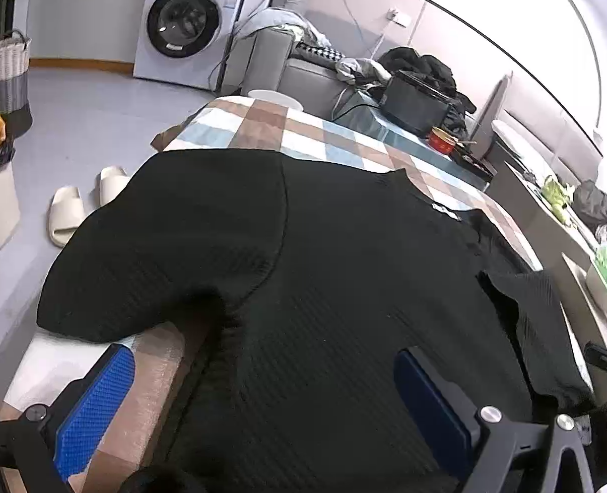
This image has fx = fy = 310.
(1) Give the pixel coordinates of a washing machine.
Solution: (185, 26)
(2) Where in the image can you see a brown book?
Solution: Not in view.
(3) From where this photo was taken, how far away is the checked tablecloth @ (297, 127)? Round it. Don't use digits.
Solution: Fifty-four centimetres.
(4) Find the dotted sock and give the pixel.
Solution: Dotted sock not found.
